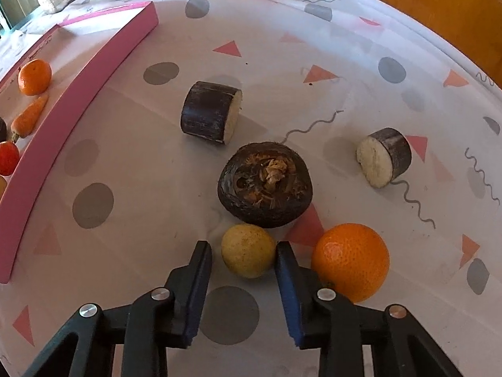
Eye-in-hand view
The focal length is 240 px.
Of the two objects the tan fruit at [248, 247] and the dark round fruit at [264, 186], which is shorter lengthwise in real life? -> The tan fruit.
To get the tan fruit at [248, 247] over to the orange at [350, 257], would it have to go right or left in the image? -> Right.
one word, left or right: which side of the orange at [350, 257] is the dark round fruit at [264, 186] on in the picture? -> Left.
